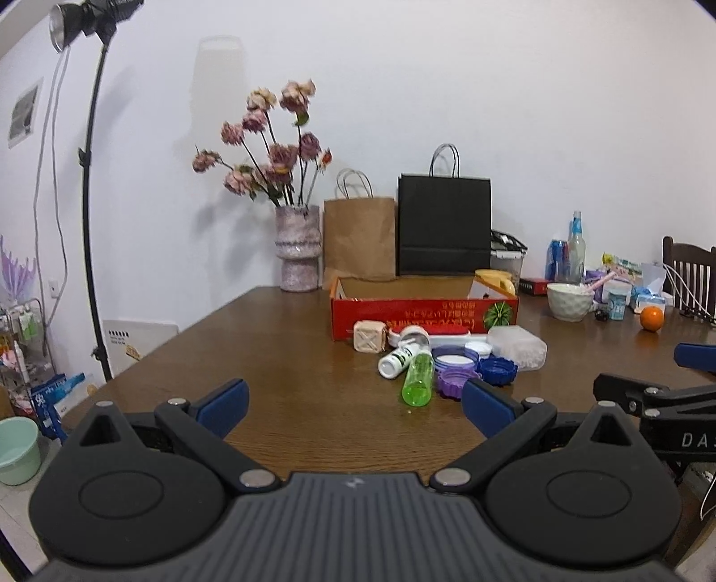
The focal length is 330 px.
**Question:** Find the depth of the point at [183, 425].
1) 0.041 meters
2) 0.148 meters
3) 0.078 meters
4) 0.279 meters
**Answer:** 3) 0.078 meters

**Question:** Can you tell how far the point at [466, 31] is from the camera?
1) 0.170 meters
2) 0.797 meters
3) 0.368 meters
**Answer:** 2) 0.797 meters

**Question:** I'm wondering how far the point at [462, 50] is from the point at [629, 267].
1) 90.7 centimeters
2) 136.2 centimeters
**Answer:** 1) 90.7 centimeters

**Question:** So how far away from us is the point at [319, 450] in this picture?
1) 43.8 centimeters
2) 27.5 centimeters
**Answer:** 2) 27.5 centimeters

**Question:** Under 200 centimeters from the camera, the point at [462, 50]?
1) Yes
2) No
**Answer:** 1) Yes

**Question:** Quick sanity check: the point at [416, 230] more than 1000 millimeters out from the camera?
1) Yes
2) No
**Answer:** 2) No

